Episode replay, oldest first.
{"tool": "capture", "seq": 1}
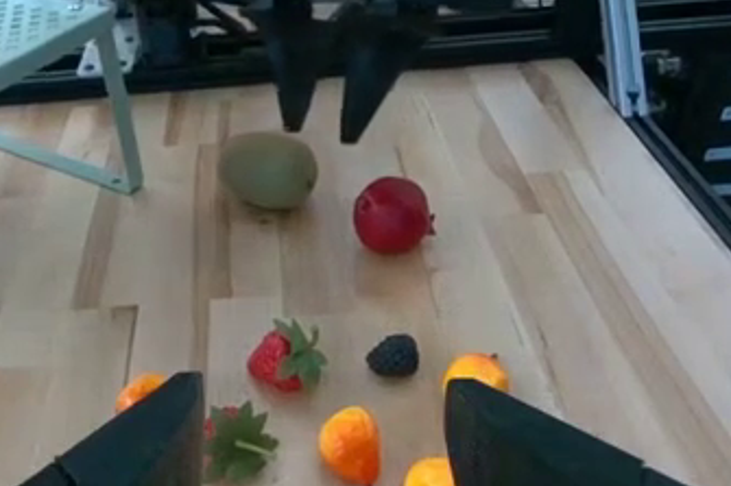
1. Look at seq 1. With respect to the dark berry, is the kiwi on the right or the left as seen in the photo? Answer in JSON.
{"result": "left"}
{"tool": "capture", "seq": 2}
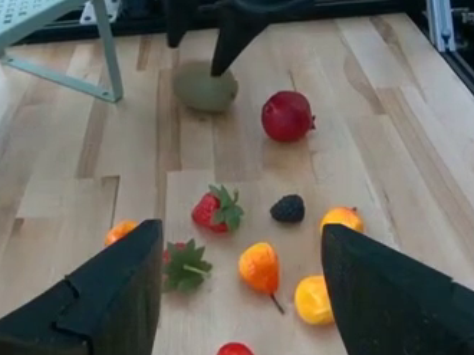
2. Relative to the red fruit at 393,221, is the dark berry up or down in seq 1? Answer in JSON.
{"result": "down"}
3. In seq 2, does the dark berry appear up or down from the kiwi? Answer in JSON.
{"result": "down"}
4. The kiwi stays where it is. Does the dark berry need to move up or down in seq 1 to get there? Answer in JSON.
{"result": "up"}
